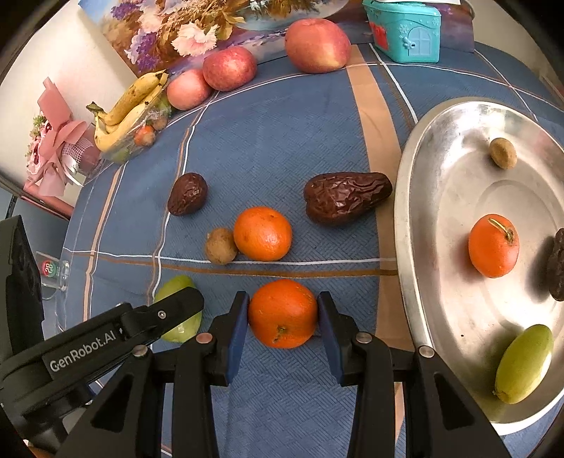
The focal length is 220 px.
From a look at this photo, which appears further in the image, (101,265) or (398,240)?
(101,265)

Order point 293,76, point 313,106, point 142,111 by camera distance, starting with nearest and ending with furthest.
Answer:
point 313,106 < point 293,76 < point 142,111

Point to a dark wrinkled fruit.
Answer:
[556,269]

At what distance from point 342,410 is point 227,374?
0.283ft

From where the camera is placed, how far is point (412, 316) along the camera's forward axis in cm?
7.7

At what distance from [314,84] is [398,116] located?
10.1 cm

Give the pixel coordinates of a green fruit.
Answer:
[523,363]

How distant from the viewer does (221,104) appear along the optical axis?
0.234 metres

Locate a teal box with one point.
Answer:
[404,30]

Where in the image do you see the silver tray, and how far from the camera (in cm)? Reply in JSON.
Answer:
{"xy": [416, 197], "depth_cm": 9.8}

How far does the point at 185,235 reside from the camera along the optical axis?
0.602 feet

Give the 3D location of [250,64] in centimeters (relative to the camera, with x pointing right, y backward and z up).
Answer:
(-4.1, -21.3, 23.5)

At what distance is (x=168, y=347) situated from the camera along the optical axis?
15.8 cm

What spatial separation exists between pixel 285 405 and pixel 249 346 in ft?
0.159

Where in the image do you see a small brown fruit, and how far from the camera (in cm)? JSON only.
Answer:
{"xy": [220, 245], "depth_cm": 14.3}

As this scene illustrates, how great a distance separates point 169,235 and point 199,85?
229mm

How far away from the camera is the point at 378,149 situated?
0.440ft

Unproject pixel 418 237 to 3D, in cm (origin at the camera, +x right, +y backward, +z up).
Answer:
(7.1, -9.5, 0.2)

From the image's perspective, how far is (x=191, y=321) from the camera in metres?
0.133

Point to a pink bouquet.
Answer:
(56, 148)

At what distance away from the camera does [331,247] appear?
13.2 centimetres

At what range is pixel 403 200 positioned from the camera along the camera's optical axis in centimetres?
9.3

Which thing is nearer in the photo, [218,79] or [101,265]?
[218,79]
